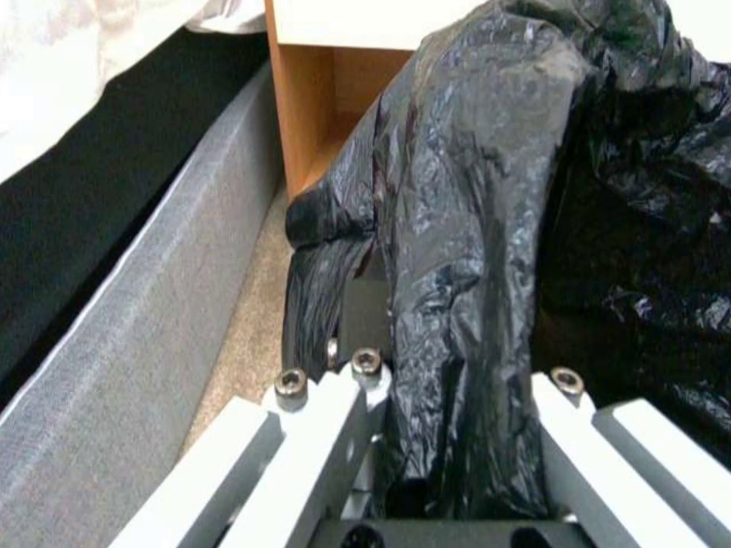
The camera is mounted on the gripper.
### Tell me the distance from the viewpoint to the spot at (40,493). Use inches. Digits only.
11.5

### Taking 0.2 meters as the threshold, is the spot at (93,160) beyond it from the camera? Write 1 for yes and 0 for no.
1

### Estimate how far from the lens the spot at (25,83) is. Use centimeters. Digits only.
24.2

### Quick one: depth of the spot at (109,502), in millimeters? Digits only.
360

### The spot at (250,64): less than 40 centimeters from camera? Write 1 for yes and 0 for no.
0

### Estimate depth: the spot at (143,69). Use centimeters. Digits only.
41.6

